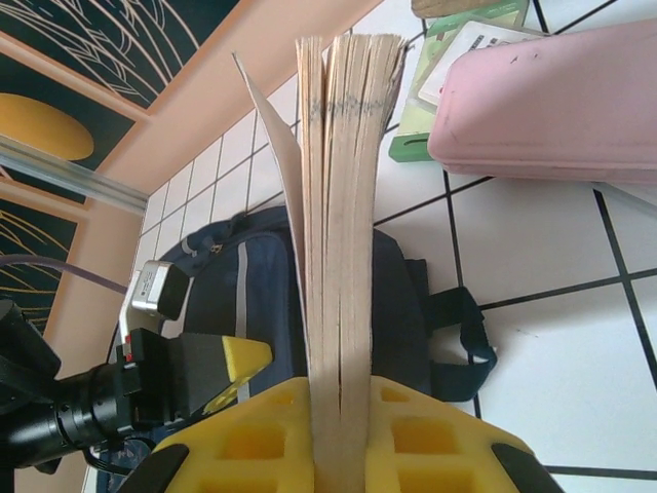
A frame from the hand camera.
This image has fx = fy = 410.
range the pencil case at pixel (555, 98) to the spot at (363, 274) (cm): 24
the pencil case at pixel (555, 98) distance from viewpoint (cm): 24
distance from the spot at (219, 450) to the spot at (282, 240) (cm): 28
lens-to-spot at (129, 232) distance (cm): 91
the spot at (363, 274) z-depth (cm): 6
